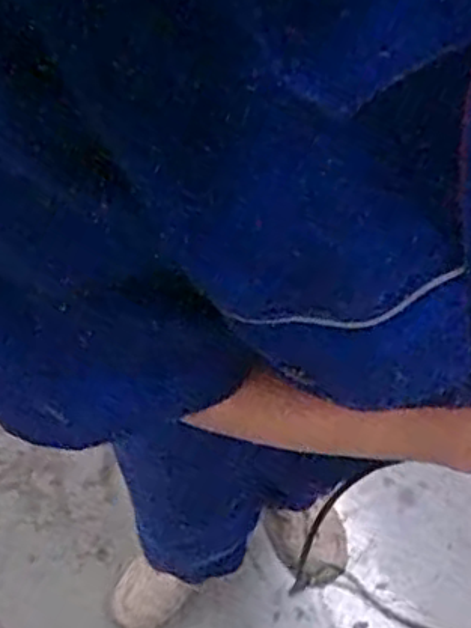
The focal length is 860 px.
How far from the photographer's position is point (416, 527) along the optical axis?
139.9 centimetres

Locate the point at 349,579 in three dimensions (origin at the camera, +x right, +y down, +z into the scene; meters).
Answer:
(0.184, 0.424, 1.351)

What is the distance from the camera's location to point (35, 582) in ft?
4.226

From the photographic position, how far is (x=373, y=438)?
479 mm

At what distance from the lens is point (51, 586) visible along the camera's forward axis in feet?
4.218

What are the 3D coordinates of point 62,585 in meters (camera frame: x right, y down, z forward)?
(-0.269, 0.422, 1.287)

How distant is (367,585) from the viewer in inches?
53.22

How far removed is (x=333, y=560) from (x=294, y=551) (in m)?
0.065

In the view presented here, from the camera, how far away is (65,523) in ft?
4.362

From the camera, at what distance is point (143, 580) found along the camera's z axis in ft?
4.238

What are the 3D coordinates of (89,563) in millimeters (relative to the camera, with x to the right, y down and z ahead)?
(-228, 392, 1302)

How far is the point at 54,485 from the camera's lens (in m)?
1.354

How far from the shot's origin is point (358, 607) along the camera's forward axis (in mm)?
1335
